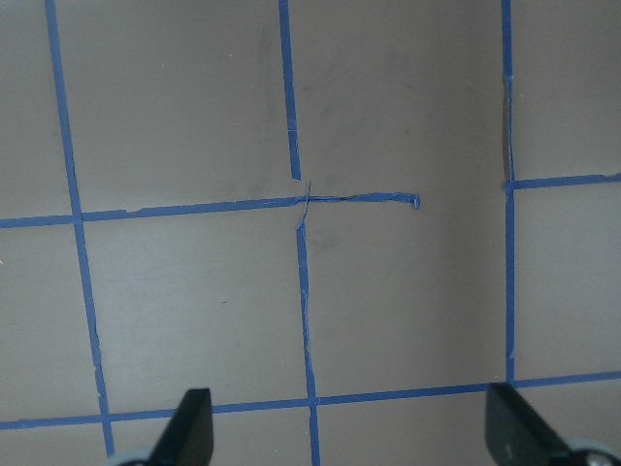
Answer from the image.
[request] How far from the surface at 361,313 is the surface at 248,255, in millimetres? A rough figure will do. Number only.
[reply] 145
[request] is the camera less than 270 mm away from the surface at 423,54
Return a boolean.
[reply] false
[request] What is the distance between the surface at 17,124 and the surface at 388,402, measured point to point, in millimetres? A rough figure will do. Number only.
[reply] 520
